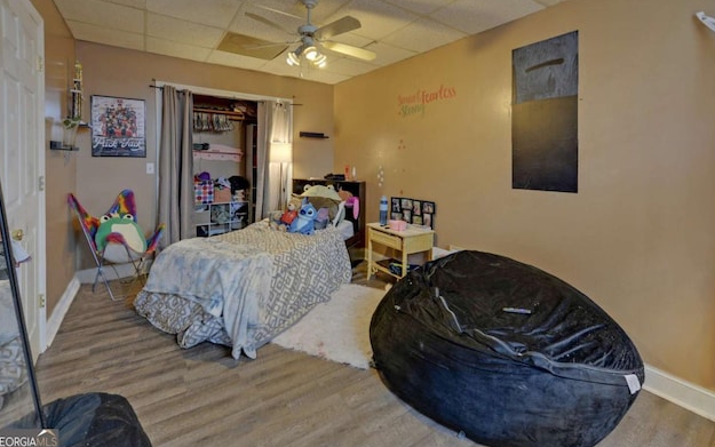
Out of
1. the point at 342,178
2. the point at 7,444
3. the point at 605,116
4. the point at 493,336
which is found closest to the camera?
the point at 7,444

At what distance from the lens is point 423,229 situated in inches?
152

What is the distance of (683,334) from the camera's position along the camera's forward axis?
7.14 feet

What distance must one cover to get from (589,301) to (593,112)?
1320 mm

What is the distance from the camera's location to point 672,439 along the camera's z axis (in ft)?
6.05

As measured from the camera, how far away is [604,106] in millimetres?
2486

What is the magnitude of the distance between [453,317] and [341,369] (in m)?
0.90

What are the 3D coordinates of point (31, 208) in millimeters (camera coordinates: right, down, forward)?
(-1989, -91, 2262)

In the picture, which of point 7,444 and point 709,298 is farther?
point 709,298

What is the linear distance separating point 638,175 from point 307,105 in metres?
4.04

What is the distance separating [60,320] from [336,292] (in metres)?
2.28

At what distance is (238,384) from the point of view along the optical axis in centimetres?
223

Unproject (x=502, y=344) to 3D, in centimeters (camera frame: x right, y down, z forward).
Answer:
(67, 56, 171)

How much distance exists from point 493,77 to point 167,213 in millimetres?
3659

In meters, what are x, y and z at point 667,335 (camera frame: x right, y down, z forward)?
(1.87, 0.68, 2.24)

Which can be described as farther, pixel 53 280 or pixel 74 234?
pixel 74 234

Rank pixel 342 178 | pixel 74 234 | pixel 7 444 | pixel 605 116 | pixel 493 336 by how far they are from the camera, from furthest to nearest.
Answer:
pixel 342 178 → pixel 74 234 → pixel 605 116 → pixel 493 336 → pixel 7 444

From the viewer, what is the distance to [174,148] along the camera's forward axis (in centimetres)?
420

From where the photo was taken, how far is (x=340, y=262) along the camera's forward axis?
3.87 meters

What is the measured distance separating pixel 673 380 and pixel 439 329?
5.04ft

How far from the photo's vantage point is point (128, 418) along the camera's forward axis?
3.84ft

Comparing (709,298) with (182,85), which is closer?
(709,298)

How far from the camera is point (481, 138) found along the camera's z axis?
11.0 ft
